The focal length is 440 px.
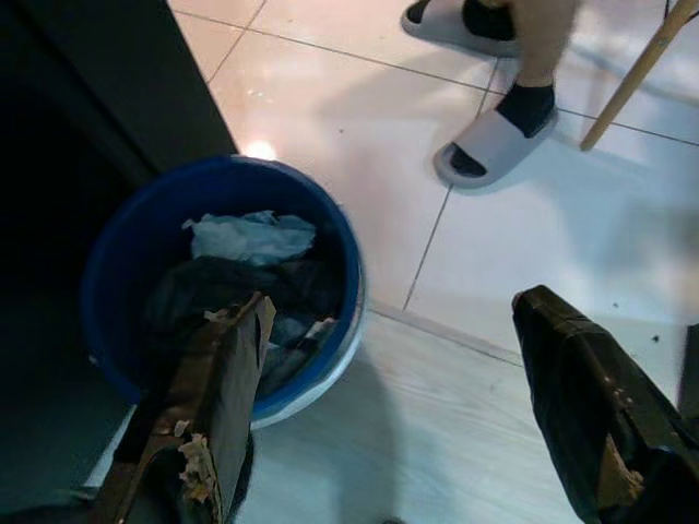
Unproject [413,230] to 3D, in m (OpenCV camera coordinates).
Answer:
(0.112, -0.046, 0.778)

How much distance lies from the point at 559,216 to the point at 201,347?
793 millimetres

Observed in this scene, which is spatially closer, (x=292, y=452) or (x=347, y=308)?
(x=347, y=308)

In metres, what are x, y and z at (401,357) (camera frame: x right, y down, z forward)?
(0.081, 0.159, 0.696)

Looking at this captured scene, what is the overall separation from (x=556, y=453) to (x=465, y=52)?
0.965m

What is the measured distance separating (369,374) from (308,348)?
0.160 metres

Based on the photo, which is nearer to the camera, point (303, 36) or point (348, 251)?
point (348, 251)

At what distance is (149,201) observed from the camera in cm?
51.5

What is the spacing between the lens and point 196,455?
0.209ft

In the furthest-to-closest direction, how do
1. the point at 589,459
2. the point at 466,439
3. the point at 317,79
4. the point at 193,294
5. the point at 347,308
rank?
1. the point at 317,79
2. the point at 466,439
3. the point at 193,294
4. the point at 347,308
5. the point at 589,459

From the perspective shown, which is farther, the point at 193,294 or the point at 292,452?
the point at 292,452

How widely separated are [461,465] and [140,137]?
0.612 metres

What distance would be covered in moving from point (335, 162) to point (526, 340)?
779 millimetres

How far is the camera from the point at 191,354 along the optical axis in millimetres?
77

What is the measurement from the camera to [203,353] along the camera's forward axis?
0.253ft

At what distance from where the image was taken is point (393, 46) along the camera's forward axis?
93.0 centimetres

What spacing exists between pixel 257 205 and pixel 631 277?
0.601 m

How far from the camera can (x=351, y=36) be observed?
0.950 meters

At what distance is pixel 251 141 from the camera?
87.6cm

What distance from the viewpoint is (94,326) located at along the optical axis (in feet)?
1.436

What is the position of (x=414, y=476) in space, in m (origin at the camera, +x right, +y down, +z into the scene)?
(0.092, 0.313, 0.625)

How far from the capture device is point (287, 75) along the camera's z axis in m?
0.927

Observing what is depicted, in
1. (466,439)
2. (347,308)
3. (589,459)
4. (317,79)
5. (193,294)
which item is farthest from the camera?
(317,79)
